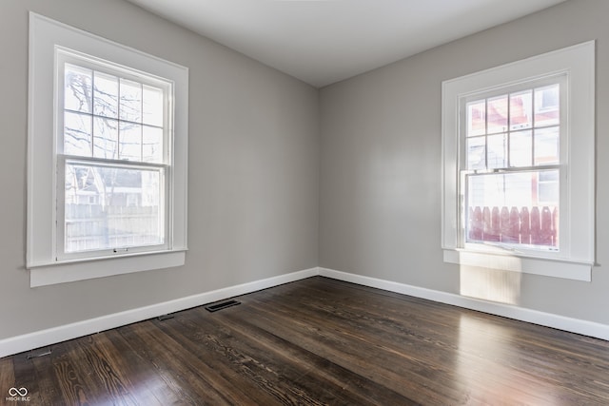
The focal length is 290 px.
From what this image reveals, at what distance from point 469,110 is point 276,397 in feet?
10.7

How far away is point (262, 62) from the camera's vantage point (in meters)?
3.77

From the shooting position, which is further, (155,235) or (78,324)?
(155,235)

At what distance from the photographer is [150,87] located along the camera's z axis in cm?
285

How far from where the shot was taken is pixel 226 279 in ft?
11.2

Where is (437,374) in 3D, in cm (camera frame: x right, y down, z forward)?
(86, 111, 191)

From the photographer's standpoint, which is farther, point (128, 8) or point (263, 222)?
point (263, 222)

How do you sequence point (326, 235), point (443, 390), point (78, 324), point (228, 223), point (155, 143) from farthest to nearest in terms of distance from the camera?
point (326, 235), point (228, 223), point (155, 143), point (78, 324), point (443, 390)

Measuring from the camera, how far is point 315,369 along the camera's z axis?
195 cm

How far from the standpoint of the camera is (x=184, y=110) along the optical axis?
9.90ft

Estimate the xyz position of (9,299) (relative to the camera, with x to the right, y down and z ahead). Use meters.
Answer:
(-2.10, 0.69, 2.09)

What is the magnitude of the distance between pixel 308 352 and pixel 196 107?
2.62 m

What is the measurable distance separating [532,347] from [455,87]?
8.46ft

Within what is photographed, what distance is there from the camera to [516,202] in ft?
9.50

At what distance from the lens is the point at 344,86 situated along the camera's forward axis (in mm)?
4254

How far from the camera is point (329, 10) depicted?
9.01 ft

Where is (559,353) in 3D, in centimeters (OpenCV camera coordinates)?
(190, 112, 218)

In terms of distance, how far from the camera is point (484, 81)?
119 inches

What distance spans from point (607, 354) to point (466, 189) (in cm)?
170

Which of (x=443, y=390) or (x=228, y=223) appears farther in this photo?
(x=228, y=223)

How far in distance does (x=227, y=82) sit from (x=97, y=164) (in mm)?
1661

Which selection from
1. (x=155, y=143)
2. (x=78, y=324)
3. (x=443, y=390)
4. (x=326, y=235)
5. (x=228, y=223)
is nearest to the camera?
(x=443, y=390)

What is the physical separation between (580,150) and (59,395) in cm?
416
